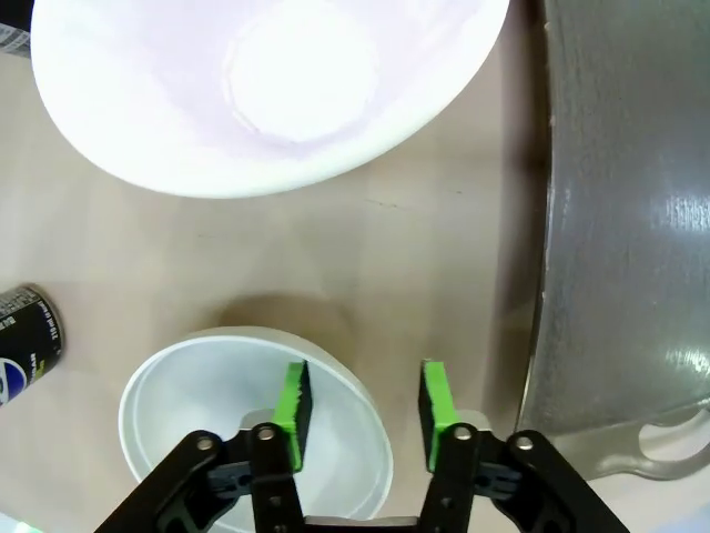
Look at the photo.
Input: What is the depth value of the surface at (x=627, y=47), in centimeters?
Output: Estimated at 14.7 cm.
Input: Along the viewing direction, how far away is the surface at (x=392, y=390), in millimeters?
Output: It's roughly 188 mm from the lens.
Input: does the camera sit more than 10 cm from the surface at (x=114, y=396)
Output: Yep.
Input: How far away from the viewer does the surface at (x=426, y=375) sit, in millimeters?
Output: 132 mm or so.
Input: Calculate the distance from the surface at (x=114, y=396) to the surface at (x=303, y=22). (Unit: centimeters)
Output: Just about 21.0 cm.
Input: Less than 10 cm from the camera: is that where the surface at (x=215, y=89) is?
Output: Nope.
